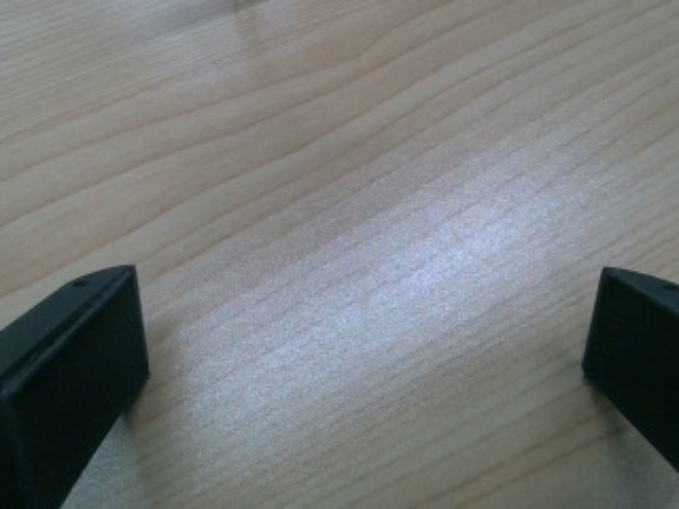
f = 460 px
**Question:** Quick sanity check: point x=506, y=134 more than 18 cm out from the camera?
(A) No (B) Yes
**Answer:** A

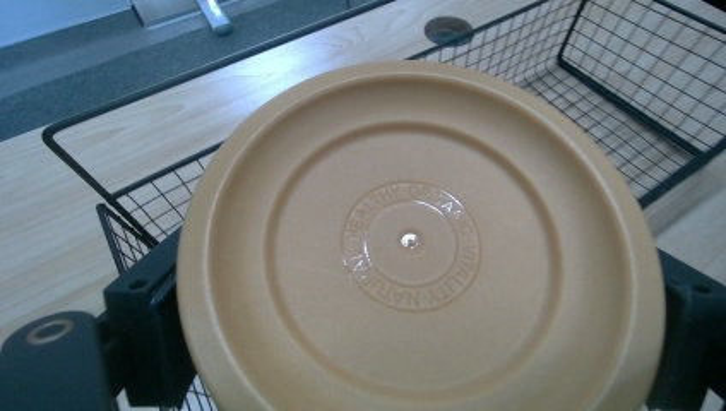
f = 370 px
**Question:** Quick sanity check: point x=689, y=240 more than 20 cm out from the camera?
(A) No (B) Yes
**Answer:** B

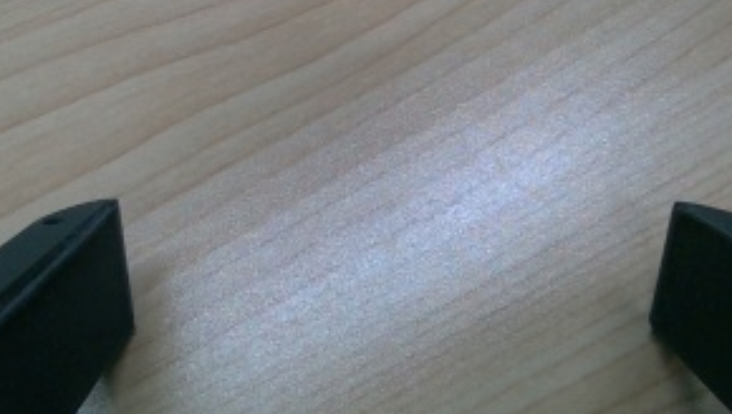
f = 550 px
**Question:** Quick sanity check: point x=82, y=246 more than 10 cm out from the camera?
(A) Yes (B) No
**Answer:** B

